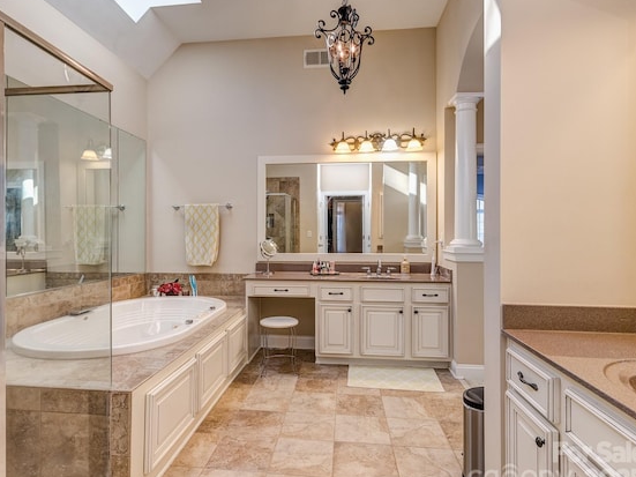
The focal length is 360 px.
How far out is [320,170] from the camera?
4.08m

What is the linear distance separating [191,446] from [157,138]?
3315 mm

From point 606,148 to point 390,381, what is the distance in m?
2.45

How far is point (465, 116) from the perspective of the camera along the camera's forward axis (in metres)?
3.36

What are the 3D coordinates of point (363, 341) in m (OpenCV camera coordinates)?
(0.43, 1.00, 3.57)

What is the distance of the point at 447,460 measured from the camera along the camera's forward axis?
216 centimetres

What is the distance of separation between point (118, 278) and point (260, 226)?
156 centimetres

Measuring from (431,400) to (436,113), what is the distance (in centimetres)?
285

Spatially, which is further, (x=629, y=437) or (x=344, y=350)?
(x=344, y=350)

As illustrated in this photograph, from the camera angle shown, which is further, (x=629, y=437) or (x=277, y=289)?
(x=277, y=289)

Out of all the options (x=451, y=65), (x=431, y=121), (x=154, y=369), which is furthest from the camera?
(x=431, y=121)

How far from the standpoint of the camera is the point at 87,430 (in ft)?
5.60

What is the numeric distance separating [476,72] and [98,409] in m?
3.59

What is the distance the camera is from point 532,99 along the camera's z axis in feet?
5.14

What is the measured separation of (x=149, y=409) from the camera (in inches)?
71.3

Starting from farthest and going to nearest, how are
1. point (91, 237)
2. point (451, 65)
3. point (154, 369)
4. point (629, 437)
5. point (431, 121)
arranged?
point (431, 121)
point (451, 65)
point (91, 237)
point (154, 369)
point (629, 437)

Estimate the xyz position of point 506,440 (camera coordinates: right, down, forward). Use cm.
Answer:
(80, 86, 160)

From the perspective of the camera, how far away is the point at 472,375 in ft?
11.0

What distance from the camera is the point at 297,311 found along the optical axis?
13.5ft

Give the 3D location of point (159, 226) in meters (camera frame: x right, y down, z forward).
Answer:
(-1.87, -0.14, 4.17)

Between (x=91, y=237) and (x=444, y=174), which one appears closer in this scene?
(x=91, y=237)

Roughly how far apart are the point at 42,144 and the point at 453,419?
3.36 meters

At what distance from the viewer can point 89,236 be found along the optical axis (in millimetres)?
2530
